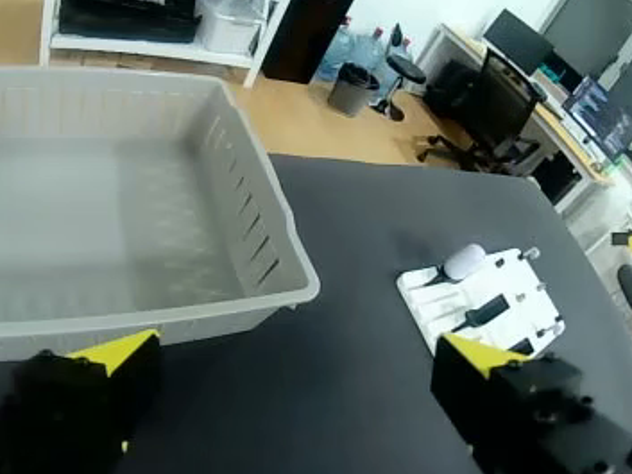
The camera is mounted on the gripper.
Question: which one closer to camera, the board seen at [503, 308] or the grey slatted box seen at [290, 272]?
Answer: The grey slatted box.

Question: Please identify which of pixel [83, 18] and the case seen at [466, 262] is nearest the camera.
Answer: The case seen at [466, 262].

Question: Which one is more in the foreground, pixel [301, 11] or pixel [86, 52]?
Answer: Pixel [86, 52].

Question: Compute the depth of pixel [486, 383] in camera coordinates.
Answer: Roughly 7.7 cm.

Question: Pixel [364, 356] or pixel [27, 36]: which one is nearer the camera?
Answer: Pixel [364, 356].

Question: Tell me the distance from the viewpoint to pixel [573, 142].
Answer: Roughly 201.6 cm.

